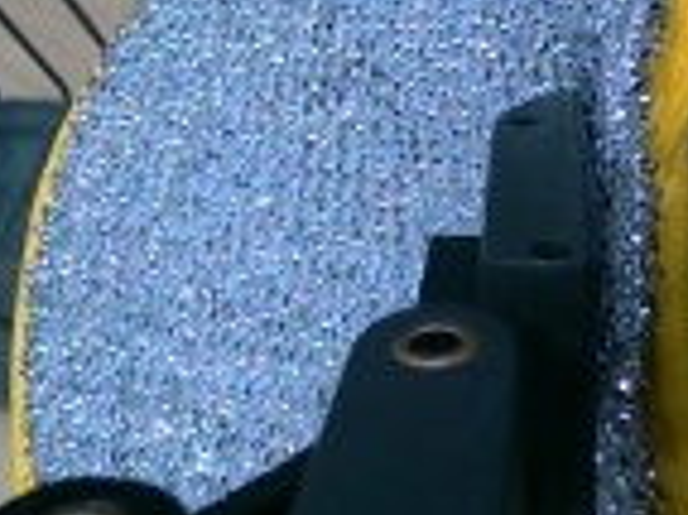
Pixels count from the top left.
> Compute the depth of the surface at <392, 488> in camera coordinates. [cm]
6.1
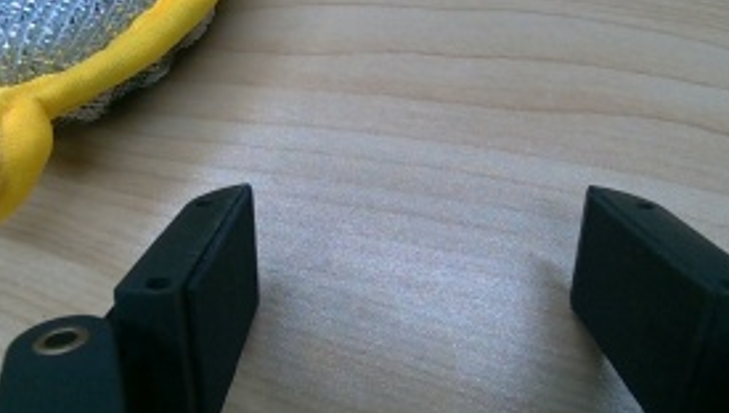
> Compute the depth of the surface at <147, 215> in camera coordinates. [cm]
11.9
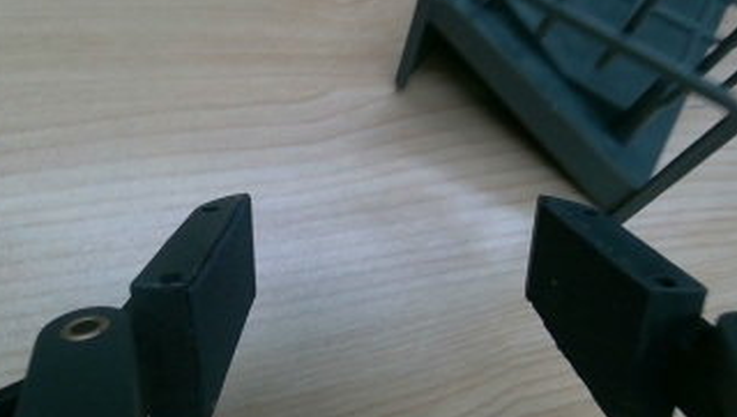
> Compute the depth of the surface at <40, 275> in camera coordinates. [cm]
13.6
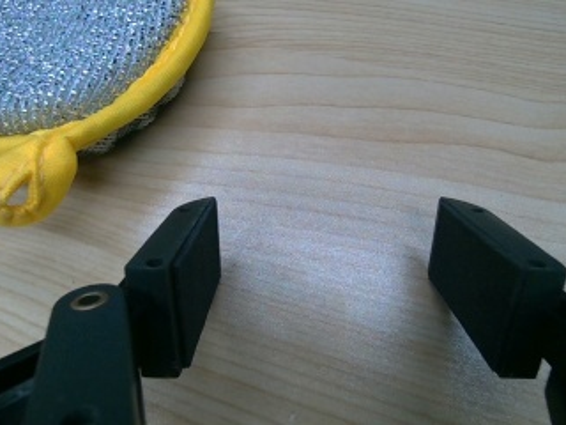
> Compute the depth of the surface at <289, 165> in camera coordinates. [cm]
12.9
